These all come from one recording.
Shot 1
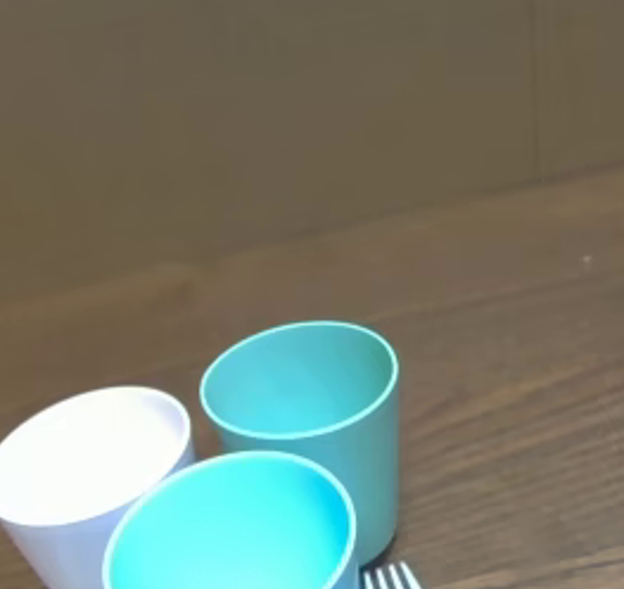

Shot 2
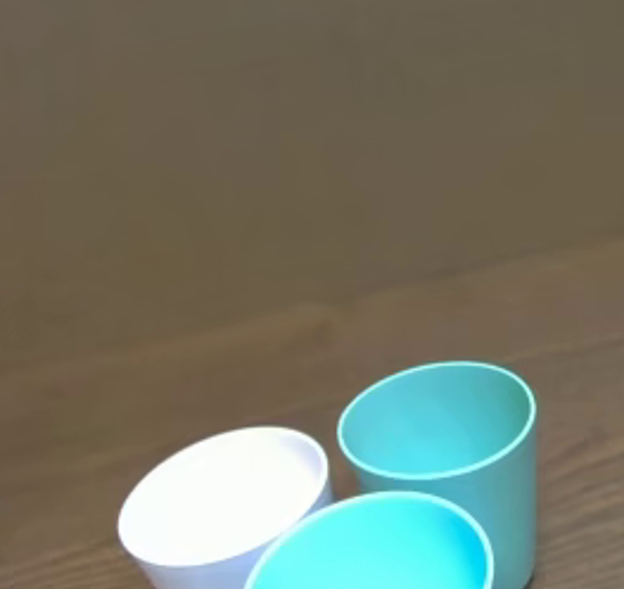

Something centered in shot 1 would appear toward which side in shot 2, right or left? right
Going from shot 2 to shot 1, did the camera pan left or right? right
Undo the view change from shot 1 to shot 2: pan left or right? right
